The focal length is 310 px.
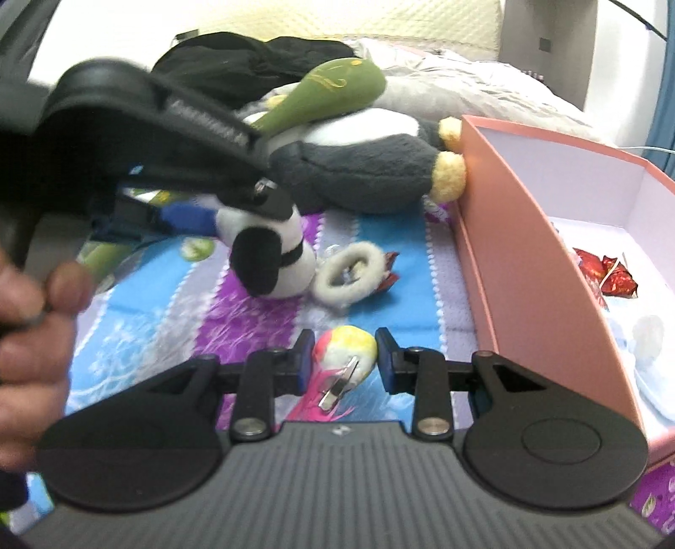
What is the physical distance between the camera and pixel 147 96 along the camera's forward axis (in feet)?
0.231

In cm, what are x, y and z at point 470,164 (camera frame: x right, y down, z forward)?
(12.0, -9.1, 26.9)

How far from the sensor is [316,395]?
0.407 ft

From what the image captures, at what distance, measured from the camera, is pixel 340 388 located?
125 mm

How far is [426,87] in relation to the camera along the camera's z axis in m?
0.528

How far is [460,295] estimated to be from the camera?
0.260 metres

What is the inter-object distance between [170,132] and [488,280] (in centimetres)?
21.7

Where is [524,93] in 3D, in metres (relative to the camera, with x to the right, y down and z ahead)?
(0.589, -0.541, 0.785)

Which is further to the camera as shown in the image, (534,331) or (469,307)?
(469,307)

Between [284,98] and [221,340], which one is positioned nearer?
[221,340]

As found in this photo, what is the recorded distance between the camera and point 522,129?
11.67 inches

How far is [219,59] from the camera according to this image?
0.482m

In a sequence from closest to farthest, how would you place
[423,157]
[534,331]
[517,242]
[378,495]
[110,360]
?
[378,495] < [534,331] < [517,242] < [110,360] < [423,157]

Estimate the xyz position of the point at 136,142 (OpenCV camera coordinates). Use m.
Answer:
(-0.065, -0.037, 0.078)

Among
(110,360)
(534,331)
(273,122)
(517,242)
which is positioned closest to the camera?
(534,331)

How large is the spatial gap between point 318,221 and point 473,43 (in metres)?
1.848

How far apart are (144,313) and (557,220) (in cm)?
49.2

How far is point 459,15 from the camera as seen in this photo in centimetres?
132.2

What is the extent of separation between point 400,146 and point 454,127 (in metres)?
0.105

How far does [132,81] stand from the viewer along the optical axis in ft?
0.214

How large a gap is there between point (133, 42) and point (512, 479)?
2.279m

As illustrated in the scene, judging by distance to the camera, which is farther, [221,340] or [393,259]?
[393,259]

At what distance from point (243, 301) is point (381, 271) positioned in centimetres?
11.8
